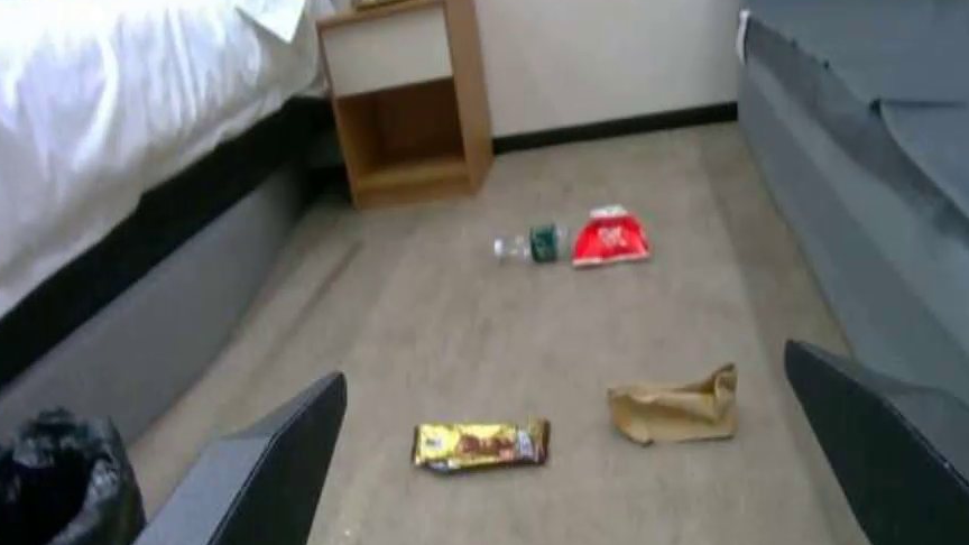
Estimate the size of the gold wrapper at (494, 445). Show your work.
Actual size ≈ 20.2 cm
Endpoints: (413, 449), (548, 443)
Size in the image = √((548 − 413)² + (449 − 443)²) = 135 px
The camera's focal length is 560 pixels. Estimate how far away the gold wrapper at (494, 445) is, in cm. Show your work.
Distance = focal length × actual size ÷ size in the image = 560 × 20.2 ÷ 135 = 83.8 cm
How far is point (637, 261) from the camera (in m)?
1.199
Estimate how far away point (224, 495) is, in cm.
8.3
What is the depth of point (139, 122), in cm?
97.4
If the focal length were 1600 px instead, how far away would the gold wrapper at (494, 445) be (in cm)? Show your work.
Distance = focal length × actual size ÷ size in the image = 1600 × 20.2 ÷ 135 = 239.4 cm
